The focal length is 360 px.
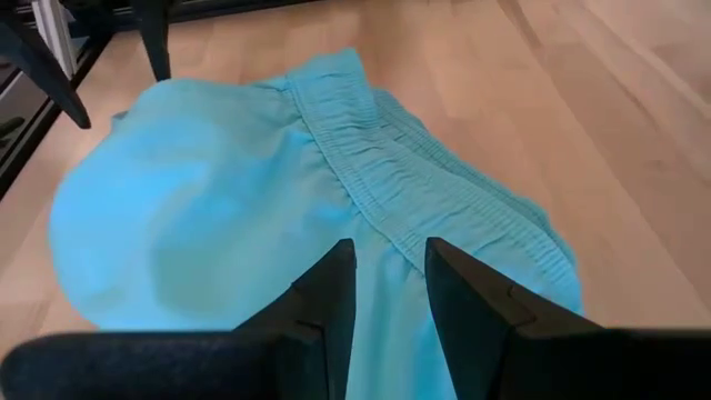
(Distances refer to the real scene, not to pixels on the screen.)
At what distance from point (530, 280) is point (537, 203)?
69 millimetres

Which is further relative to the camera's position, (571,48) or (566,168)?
(571,48)

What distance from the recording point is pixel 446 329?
8.9cm

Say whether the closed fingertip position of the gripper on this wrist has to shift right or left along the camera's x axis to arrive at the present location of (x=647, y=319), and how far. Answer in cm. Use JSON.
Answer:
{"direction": "right", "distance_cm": 13.9}

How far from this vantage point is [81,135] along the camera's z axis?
1.126 feet

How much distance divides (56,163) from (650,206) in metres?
0.464

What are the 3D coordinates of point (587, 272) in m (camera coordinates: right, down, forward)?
(0.130, 0.041, 0.201)

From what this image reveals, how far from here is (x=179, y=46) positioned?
16.85 inches

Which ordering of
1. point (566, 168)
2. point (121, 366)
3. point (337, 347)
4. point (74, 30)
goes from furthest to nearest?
point (74, 30) → point (566, 168) → point (337, 347) → point (121, 366)

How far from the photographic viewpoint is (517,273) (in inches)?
7.19

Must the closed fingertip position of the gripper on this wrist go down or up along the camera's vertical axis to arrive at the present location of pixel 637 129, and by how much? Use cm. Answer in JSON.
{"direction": "up", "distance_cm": 7.0}

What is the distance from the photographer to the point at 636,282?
0.639 feet

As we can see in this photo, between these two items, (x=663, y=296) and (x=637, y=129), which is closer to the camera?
(x=663, y=296)

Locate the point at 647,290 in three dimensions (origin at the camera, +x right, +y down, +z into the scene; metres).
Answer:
(0.156, 0.048, 0.192)

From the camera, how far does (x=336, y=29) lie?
1.322ft

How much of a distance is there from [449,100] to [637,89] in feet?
0.483

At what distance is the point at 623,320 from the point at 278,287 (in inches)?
7.10

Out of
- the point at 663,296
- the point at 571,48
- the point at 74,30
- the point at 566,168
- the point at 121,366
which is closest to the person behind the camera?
the point at 121,366

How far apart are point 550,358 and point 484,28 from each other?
38.7 centimetres

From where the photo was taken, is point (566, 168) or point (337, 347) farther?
point (566, 168)

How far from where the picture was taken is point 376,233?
0.210 m

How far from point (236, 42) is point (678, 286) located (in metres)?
0.445

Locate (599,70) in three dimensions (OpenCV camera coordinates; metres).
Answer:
(0.208, -0.111, 0.305)

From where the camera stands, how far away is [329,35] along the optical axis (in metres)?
0.398

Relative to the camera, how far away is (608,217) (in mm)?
220

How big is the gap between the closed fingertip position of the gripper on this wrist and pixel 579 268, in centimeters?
15.1

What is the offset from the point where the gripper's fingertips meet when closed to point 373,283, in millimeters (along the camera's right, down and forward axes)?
(-1, 26, 83)
